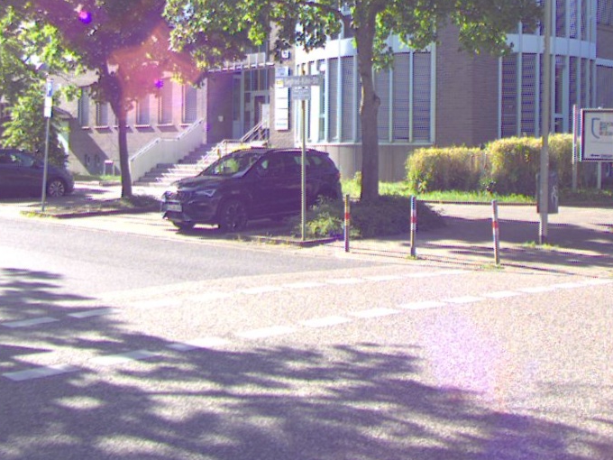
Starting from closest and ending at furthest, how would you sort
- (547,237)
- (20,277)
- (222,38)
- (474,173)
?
(20,277)
(547,237)
(222,38)
(474,173)

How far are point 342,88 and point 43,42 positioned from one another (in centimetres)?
1042

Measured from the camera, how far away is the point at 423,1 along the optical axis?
19028 mm

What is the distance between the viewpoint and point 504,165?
24.5 meters

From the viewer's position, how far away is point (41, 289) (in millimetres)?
9744

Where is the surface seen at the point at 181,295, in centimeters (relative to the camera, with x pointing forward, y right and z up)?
(938, -132, -65)

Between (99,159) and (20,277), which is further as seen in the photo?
(99,159)

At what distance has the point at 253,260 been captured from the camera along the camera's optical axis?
12738mm

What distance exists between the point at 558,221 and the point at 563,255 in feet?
15.7

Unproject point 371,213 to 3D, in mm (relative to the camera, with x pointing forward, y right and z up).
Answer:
(16723, 1186, 309)

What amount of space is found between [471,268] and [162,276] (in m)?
4.34

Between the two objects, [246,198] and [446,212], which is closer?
[246,198]

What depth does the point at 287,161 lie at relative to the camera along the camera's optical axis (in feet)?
61.6

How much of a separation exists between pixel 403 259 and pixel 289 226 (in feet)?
13.6

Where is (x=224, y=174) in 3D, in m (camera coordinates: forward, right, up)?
(18.00, -1.67, 1.09)

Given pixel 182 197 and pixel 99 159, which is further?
pixel 99 159

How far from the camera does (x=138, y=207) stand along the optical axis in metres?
23.1

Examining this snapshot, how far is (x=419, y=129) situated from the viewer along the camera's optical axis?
30.3m

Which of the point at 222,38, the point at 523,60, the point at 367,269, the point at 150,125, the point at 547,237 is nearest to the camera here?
the point at 367,269

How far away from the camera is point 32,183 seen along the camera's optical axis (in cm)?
2794

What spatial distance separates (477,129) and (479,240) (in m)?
14.1

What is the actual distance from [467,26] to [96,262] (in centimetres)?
1077

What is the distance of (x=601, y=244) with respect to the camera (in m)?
15.1
